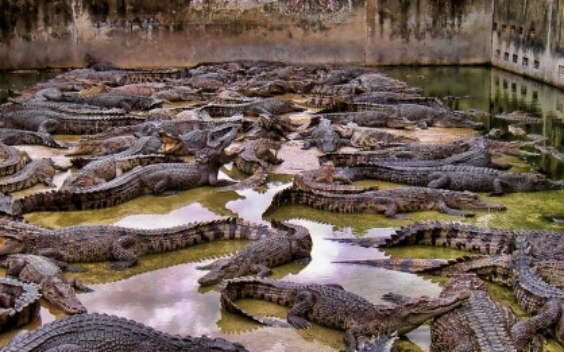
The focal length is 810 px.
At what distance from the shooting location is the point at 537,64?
18.7m

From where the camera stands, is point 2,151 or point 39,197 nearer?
point 39,197

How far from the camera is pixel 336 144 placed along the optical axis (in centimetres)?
1109

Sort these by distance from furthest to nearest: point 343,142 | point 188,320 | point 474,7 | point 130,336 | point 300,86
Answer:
1. point 474,7
2. point 300,86
3. point 343,142
4. point 188,320
5. point 130,336

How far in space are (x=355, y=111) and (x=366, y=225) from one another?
6499 millimetres

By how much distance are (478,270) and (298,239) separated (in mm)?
1459

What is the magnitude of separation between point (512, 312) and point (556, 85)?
13.3 meters

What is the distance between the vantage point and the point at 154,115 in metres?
13.3

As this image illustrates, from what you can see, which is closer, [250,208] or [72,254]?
[72,254]

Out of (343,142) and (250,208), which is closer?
(250,208)

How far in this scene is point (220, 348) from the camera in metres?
4.64

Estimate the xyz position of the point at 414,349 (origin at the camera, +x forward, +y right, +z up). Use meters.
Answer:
(5.13, 0.84, -1.10)

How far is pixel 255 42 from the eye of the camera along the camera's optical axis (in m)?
22.2

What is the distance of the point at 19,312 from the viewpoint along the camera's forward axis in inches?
205

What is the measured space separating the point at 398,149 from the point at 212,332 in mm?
5793

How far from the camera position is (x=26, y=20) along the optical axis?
69.3 feet

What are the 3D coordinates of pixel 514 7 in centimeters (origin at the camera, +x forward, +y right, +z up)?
(2032, 575, 417)

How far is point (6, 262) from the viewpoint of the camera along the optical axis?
6292mm

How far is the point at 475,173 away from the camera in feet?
29.7

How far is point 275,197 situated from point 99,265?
7.26 feet

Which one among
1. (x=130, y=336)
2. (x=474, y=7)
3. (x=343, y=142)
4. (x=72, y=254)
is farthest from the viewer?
(x=474, y=7)

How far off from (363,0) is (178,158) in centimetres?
1303

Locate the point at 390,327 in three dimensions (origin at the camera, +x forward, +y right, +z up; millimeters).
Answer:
(5123, 683, -952)
